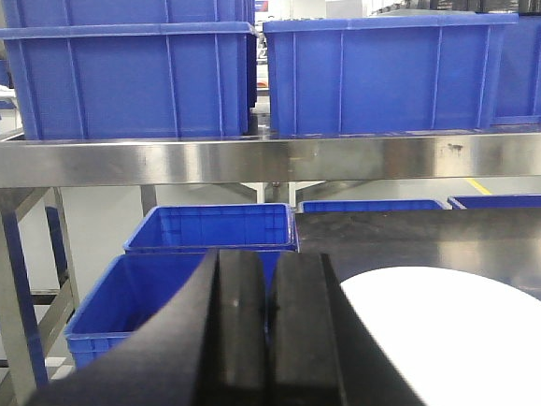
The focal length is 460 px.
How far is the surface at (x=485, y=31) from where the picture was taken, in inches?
Approx. 25.2 inches.
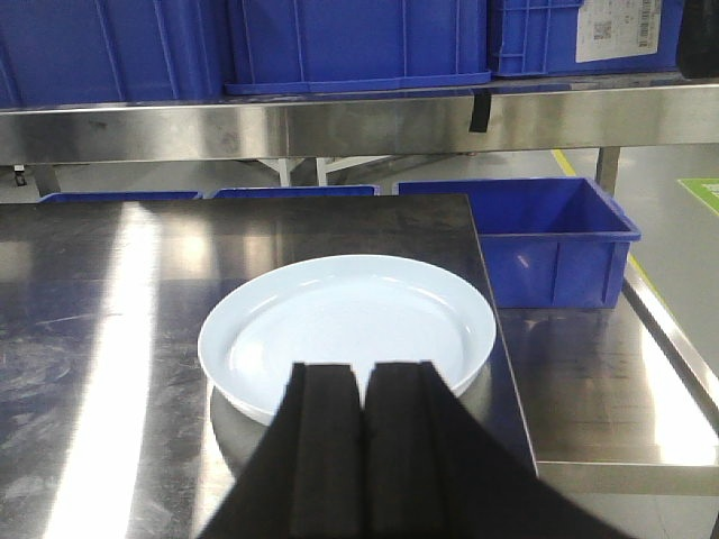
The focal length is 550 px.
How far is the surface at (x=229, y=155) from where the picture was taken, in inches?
Approx. 24.0 inches.
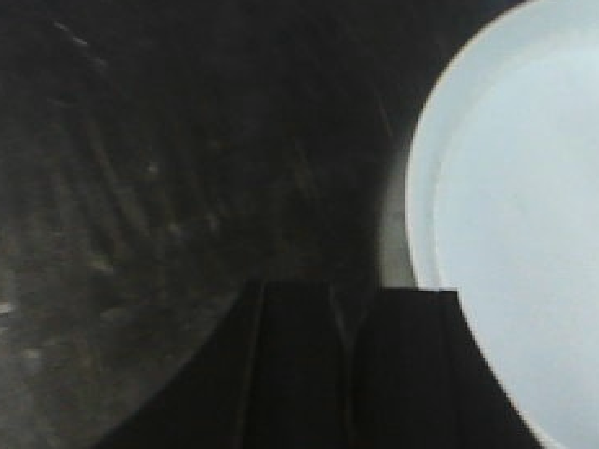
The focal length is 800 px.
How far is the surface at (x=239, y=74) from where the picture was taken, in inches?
Approx. 11.2 inches.
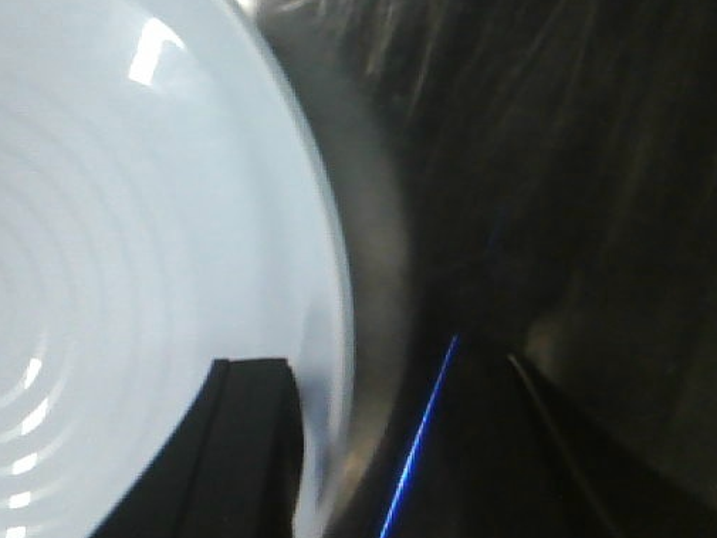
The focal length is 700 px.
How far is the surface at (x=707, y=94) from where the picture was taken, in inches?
Approx. 4.7 inches.
